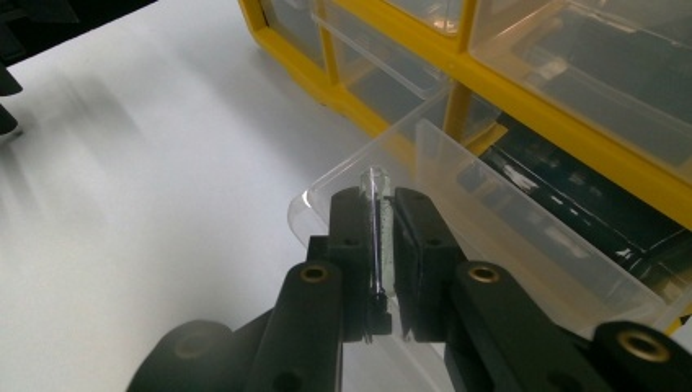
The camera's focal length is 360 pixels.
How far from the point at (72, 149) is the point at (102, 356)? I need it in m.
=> 0.206 m
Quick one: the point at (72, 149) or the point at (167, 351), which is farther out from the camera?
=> the point at (72, 149)
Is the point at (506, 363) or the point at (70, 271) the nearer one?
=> the point at (506, 363)
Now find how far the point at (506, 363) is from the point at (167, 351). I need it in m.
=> 0.050 m
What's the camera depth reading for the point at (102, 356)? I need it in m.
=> 0.228 m
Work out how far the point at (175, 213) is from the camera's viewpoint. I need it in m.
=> 0.278 m
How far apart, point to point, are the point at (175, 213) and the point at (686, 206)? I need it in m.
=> 0.294 m
